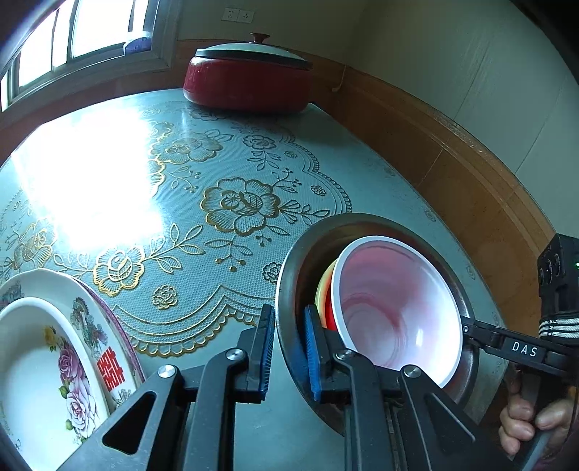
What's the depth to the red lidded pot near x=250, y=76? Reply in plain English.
0.352m.
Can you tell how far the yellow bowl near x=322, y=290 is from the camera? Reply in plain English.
Looks like 0.124m.
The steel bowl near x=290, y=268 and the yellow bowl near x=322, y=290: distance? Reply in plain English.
Around 0.023m.
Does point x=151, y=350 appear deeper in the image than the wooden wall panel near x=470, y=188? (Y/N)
N
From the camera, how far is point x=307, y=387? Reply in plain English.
It's 0.086m away.
